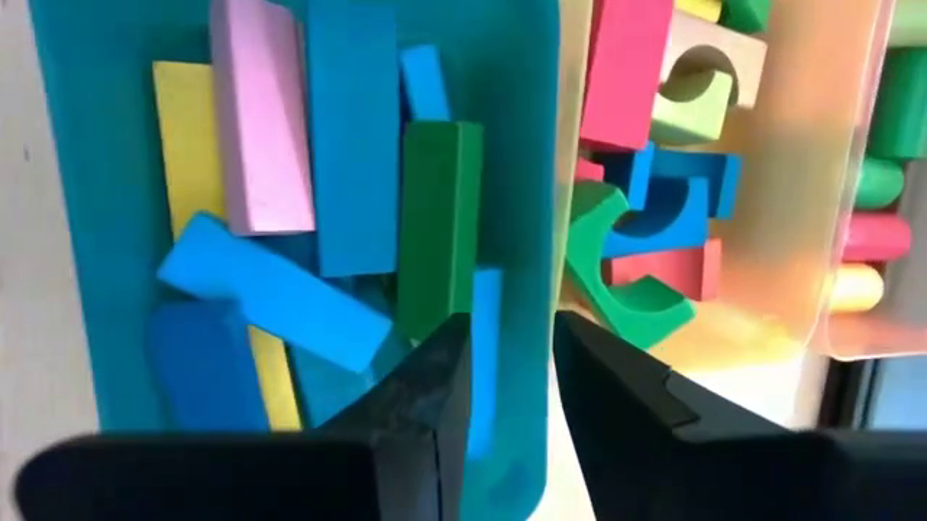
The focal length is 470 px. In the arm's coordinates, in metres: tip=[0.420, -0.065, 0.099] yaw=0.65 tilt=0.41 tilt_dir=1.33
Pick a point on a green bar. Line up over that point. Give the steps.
Green bar: at (433, 217)
Spot straight below the gripper: (441, 298)
Error right in the image ≈ -0.002 m
Error up in the image ≈ 0.027 m
Image right, in the arm's axes = (cos(yaw), sin(yaw)) = (cos(0.65), sin(0.65)) = (0.796, 0.605)
Image up, in the arm's axes = (-sin(yaw), cos(yaw)) = (-0.605, 0.796)
Move = error right * image right + error up * image up = -0.002 * (0.796, 0.605) + 0.027 * (-0.605, 0.796) = (-0.018, 0.020) m
Goal = tip + move = (0.420, -0.065) + (-0.018, 0.020) = (0.402, -0.045) m
Distance to move = sqrt((-0.018)^2 + 0.020^2) = 0.027 m
Lined up to begin with (within 0.02 m)? 0.027 >= 0.02, so no
